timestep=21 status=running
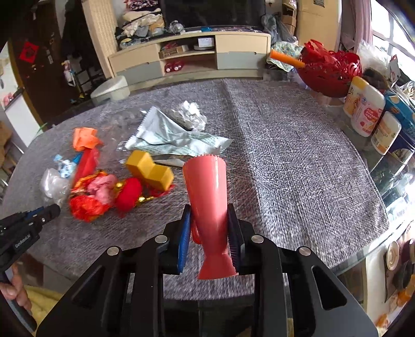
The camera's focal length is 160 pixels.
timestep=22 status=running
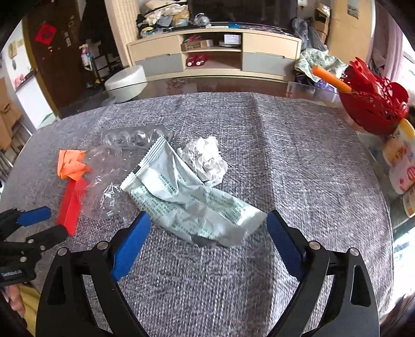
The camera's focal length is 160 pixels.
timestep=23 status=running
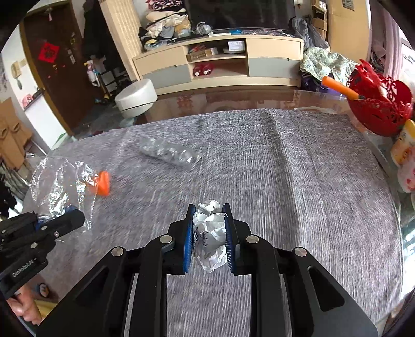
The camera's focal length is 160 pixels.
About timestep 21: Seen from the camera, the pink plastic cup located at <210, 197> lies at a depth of 0.112 metres.
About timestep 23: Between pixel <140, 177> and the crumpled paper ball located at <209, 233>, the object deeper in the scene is pixel <140, 177>.
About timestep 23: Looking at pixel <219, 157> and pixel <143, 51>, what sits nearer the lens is pixel <219, 157>.
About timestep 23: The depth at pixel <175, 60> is 1.120 metres.
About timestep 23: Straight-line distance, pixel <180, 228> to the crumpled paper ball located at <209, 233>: 0.020 metres.
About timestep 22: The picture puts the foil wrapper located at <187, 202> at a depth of 0.136 metres.
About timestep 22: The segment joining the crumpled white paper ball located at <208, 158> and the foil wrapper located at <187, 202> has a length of 0.045 metres.
